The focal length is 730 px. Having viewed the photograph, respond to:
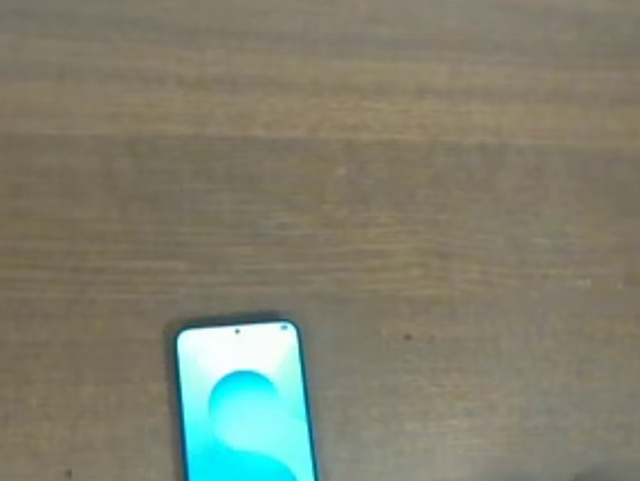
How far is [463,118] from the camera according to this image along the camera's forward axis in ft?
1.730

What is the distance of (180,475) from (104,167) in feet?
0.629

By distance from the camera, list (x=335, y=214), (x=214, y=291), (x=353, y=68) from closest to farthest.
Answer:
(x=214, y=291) < (x=335, y=214) < (x=353, y=68)

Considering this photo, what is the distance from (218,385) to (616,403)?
0.871 feet

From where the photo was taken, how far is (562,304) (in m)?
0.504

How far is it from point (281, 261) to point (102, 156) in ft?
0.426

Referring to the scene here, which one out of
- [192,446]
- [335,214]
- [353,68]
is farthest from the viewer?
[353,68]

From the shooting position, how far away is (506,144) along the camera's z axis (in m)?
0.530

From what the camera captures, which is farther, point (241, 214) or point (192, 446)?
point (241, 214)

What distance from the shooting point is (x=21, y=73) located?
449 millimetres

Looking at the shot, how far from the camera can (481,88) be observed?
53.9 cm

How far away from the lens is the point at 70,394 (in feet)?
1.310

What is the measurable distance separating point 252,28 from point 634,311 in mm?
325

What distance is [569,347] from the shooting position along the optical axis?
495 mm

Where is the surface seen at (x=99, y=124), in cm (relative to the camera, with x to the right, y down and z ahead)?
(-13.9, -7.3, 45.3)

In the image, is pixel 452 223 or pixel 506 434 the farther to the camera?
pixel 452 223

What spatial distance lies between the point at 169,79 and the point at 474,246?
23.0 centimetres

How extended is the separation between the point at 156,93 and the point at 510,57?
0.261m

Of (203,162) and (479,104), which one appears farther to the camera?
(479,104)

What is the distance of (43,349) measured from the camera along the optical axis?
40.3 centimetres

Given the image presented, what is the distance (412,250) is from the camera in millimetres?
485

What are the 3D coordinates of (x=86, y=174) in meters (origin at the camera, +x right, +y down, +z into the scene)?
(-0.144, -0.041, 0.441)

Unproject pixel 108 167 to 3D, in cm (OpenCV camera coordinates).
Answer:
(-13.2, -4.5, 44.7)
